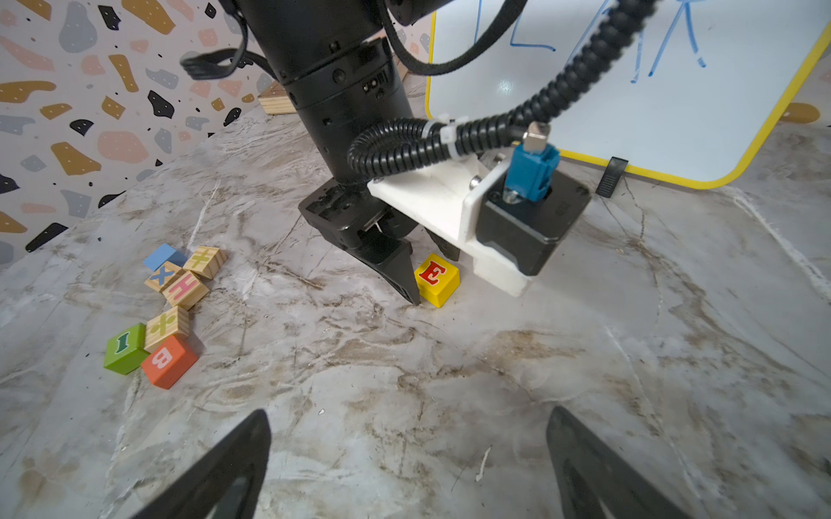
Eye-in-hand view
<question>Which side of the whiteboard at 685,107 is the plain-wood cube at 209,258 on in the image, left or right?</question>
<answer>Left</answer>
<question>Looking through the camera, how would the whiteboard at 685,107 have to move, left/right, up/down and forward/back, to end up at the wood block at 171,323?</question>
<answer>Left: 42.2 cm, down: 16.1 cm, forward: 4.1 cm</answer>
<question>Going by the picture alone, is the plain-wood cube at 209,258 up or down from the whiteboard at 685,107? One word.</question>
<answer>Down</answer>
